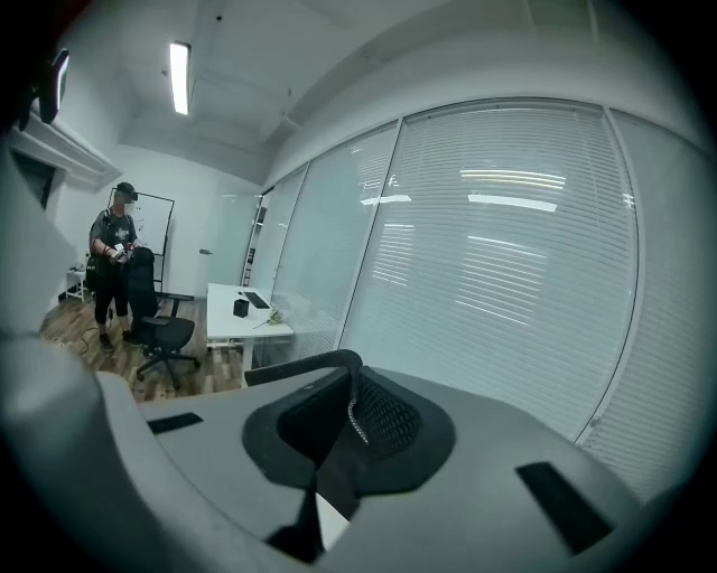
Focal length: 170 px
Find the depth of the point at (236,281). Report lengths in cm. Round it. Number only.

313

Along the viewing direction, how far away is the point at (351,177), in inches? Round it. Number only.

43

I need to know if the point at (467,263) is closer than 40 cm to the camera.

No.

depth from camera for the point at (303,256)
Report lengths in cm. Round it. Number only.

135

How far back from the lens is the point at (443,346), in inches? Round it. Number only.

23

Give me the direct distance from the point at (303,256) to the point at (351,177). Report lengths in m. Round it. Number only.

0.72

